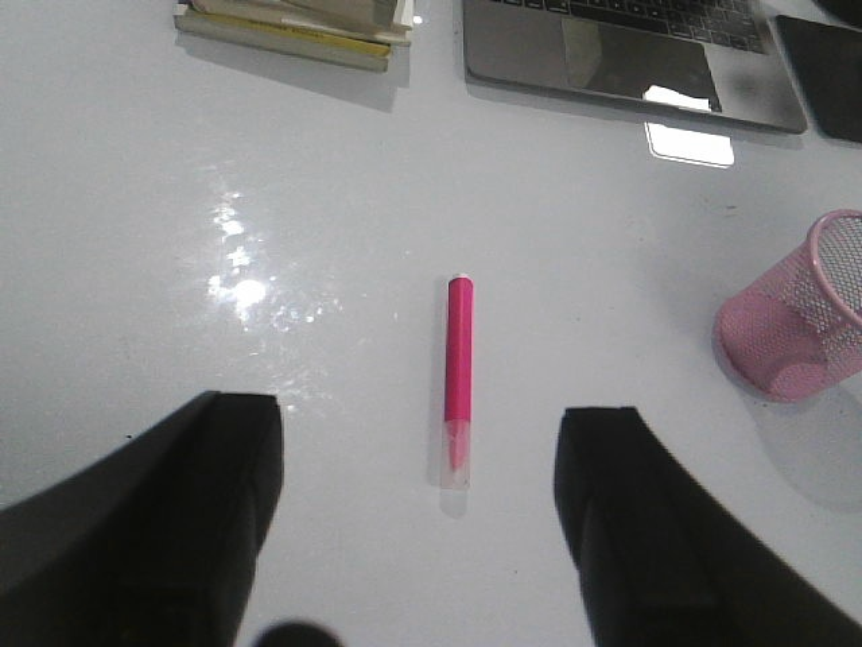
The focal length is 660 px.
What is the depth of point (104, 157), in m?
0.41
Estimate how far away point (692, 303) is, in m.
0.46
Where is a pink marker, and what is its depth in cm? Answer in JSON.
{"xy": [459, 322], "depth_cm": 39.5}
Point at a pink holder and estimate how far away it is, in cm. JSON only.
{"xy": [788, 333], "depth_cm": 39.4}
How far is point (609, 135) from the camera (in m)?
0.53
